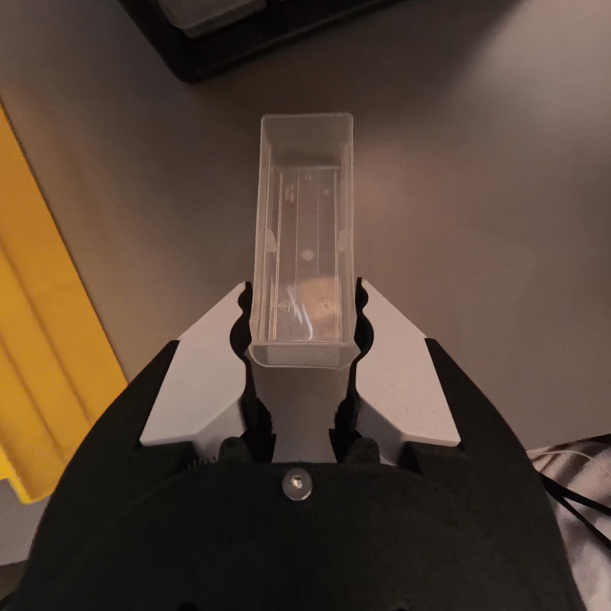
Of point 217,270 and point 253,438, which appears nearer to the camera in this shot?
point 217,270

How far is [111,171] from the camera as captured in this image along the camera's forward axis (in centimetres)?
19.7

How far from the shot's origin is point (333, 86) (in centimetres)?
18.2

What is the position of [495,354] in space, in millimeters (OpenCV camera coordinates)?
(161, 41, 216)

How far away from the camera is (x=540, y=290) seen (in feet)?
0.671

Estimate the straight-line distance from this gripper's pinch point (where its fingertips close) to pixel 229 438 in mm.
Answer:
104

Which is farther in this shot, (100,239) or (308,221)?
(100,239)

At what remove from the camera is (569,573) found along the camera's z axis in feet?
0.139

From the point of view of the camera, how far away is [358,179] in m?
0.193

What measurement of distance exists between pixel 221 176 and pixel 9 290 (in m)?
0.151

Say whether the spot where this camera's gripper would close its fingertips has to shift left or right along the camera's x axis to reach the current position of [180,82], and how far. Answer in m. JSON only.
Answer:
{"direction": "left", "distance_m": 0.089}

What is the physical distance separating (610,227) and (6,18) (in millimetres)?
460

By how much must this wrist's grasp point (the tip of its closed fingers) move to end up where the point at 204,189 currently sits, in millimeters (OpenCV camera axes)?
(-77, -75, 45)

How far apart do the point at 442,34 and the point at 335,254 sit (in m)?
0.164

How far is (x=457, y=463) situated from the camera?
2.23 inches

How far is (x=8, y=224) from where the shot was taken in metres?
0.167

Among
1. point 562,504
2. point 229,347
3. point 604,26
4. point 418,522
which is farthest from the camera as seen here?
point 562,504

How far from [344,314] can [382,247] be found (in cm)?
7.2

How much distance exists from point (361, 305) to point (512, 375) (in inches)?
7.51

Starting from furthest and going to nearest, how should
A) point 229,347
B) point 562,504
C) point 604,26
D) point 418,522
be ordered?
1. point 562,504
2. point 604,26
3. point 229,347
4. point 418,522

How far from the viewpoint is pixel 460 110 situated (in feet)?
0.597

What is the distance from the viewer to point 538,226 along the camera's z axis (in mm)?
195

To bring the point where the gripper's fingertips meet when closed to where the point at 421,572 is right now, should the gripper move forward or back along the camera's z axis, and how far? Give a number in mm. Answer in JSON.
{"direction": "back", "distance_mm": 113}

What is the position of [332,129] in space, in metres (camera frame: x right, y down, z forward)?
(0.017, -0.110, 0.159)

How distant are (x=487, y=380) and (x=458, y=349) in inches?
1.52

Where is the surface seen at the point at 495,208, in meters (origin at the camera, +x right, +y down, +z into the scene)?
(0.144, -0.074, 0.194)

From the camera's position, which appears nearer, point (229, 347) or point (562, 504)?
point (229, 347)
